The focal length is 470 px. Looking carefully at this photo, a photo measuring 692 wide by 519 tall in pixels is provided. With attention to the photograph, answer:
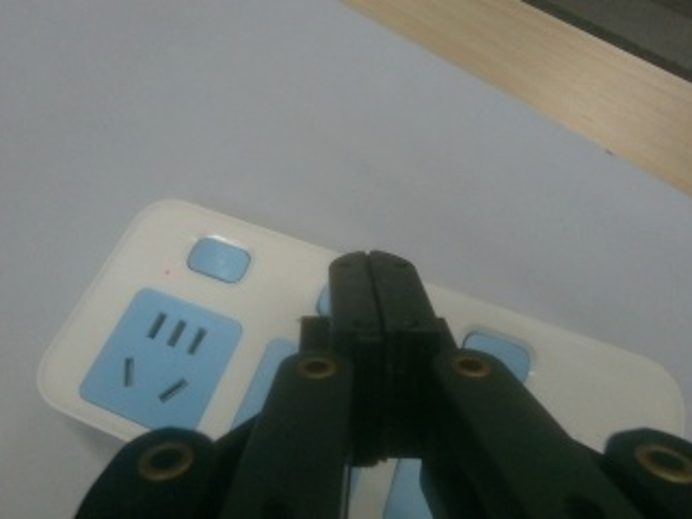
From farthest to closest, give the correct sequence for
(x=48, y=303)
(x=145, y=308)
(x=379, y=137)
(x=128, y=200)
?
1. (x=379, y=137)
2. (x=128, y=200)
3. (x=48, y=303)
4. (x=145, y=308)

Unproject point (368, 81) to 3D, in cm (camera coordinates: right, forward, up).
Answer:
(1.0, 22.1, 8.4)

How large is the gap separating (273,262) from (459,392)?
0.085m

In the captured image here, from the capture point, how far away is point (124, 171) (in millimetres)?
190

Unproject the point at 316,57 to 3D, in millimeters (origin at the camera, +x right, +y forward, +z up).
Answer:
(-14, 227, 98)

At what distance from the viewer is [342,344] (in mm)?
82

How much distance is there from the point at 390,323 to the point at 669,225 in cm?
16.2

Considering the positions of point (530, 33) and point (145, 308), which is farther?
point (530, 33)

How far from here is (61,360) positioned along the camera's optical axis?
0.125 metres

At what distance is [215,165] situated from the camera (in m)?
0.194

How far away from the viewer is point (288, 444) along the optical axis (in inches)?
2.23

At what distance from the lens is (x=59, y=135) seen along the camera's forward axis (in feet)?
0.646

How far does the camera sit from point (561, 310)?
0.563 ft

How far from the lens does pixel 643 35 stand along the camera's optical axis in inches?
53.51

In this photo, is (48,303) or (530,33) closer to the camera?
(48,303)

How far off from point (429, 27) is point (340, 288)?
23.1 centimetres

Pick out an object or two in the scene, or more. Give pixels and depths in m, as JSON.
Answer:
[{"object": "power strip", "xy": [161, 357], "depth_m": 0.126}]

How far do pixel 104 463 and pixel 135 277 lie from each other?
5.8cm
